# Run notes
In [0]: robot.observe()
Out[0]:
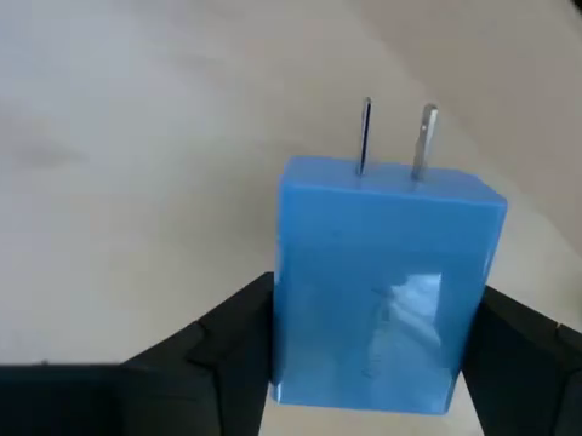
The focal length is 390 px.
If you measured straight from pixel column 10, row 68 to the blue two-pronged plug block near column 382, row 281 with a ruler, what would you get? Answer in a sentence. They're about 125 millimetres apart.
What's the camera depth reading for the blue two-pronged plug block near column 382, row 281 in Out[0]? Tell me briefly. Looks like 78 millimetres.
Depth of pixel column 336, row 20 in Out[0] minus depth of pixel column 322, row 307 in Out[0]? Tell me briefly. Roughly 34 millimetres farther from the camera.
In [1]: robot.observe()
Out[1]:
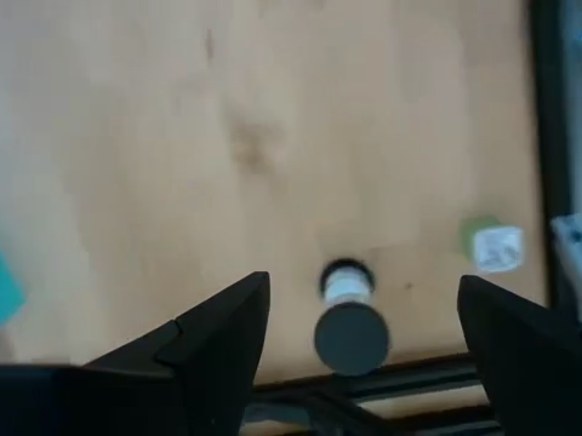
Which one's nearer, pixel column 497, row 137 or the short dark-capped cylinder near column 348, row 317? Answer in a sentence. The short dark-capped cylinder near column 348, row 317 is nearer.
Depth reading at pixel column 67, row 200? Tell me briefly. Roughly 336 millimetres from the viewpoint.
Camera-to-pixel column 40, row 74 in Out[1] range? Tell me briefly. Roughly 318 millimetres.
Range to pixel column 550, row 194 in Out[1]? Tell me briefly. 293 millimetres.
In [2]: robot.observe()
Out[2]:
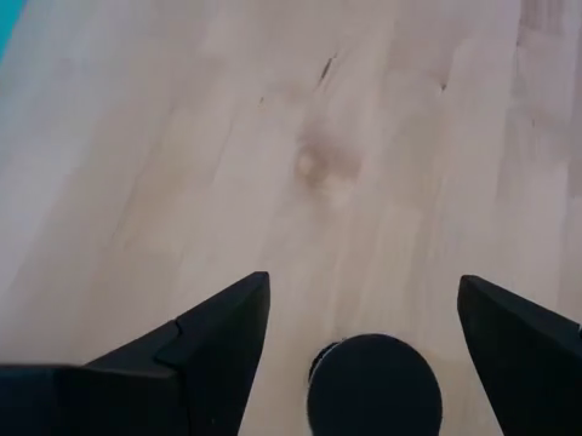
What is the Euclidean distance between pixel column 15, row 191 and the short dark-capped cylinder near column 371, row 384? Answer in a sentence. I get 258 millimetres.
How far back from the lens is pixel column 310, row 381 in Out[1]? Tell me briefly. Roughly 344 millimetres from the viewpoint.
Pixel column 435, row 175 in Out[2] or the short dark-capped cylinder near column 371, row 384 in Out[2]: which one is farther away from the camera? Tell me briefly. Farther: pixel column 435, row 175 in Out[2]
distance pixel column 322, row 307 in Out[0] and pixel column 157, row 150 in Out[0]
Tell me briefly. Looks like 78 millimetres.
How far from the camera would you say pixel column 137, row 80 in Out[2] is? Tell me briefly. Around 293 millimetres.
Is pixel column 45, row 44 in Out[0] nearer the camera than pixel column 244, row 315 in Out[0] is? no
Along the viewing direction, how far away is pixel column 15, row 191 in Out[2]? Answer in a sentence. I'd estimate 269 millimetres.
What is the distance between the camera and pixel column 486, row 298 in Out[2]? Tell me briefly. Roughly 85 millimetres.
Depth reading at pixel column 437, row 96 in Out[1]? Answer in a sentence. It's roughly 292 millimetres from the lens.
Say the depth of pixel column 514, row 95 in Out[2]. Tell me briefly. About 277 millimetres.
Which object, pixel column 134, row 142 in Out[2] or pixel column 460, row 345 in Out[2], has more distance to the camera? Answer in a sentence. The more distant is pixel column 134, row 142 in Out[2].
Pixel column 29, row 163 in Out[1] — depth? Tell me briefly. 332 millimetres, roughly.
